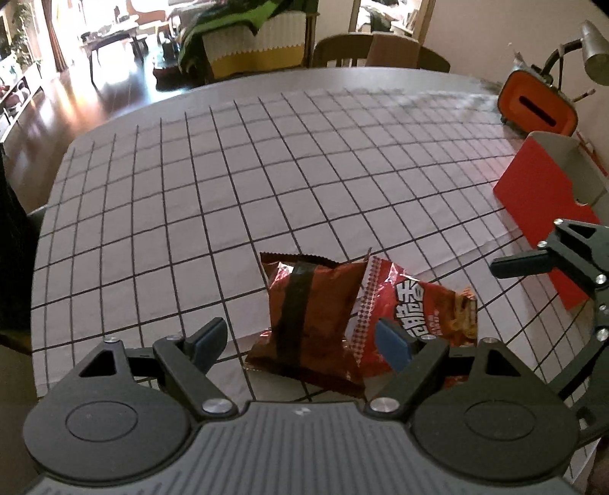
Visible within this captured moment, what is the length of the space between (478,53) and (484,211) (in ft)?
3.247

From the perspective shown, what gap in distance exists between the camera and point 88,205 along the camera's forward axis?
26.8cm

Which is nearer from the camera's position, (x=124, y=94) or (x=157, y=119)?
(x=157, y=119)

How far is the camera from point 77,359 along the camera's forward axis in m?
0.182

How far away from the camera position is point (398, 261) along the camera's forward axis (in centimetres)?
26.4

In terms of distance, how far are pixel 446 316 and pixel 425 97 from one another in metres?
0.466

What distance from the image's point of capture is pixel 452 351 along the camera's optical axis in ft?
0.283

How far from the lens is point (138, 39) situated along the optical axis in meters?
2.239

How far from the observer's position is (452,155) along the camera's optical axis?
1.210 feet

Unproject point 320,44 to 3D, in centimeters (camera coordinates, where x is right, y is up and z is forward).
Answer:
(4.6, 51.9, 56.6)

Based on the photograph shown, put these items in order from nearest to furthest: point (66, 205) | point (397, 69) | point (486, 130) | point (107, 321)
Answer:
1. point (107, 321)
2. point (66, 205)
3. point (486, 130)
4. point (397, 69)

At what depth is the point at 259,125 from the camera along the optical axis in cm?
35.6

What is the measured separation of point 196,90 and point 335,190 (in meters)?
0.320

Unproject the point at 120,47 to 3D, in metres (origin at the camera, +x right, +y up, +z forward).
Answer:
(-2.202, 2.500, 2.220)

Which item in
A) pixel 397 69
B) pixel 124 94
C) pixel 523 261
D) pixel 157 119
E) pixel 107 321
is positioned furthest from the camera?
pixel 124 94

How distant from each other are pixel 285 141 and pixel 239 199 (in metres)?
0.110

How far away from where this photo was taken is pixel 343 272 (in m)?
0.182

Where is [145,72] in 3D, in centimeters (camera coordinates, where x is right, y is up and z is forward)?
(-154.9, 179.7, 208.5)

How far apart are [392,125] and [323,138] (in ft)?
0.412

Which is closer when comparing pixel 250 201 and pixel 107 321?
pixel 107 321

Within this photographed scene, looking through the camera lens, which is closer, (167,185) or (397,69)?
(167,185)

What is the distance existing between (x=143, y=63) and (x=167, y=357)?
11.341ft

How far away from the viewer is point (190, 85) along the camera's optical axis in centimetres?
184.3
